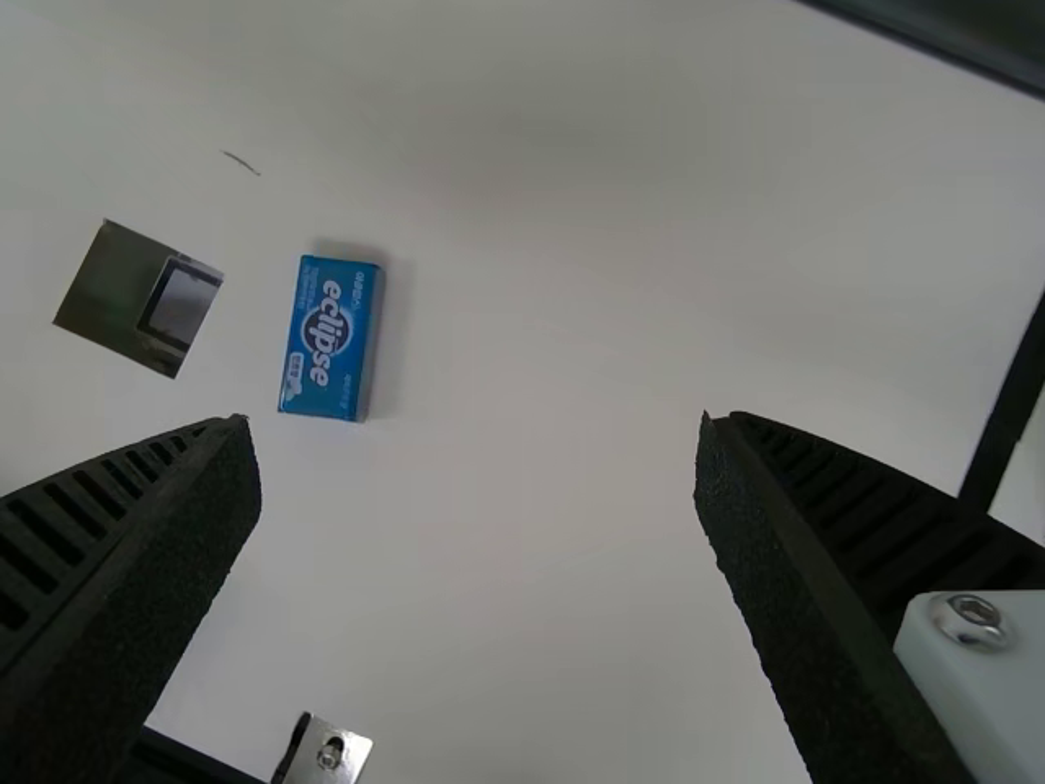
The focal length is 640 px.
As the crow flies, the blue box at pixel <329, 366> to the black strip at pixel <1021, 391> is 14 in.
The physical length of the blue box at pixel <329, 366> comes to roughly 3 in.
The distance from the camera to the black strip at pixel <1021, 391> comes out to 13 in.
